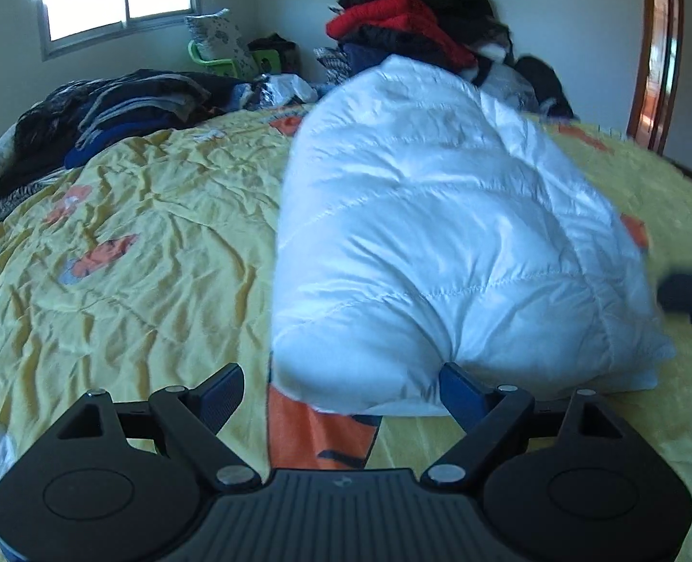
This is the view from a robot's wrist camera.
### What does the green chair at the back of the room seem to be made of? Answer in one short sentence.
It seems to be made of plastic.

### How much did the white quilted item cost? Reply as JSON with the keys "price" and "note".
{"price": null, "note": "The photo doesn't show what it cost, so I can't tell."}

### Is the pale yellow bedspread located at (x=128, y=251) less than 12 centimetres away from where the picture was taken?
no

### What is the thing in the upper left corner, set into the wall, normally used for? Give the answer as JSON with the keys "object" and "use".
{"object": "window", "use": "letting light and air into a room"}

